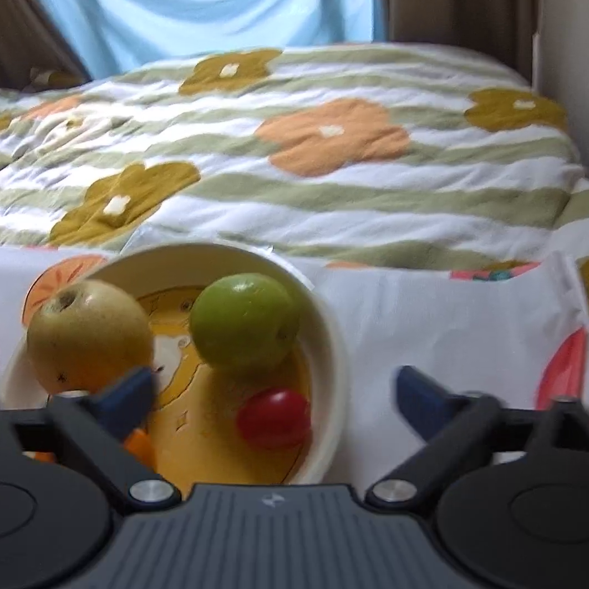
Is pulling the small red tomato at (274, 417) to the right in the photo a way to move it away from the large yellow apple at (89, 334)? yes
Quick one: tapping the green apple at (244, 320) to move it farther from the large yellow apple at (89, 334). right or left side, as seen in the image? left
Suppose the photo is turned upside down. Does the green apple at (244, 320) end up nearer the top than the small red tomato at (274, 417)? no
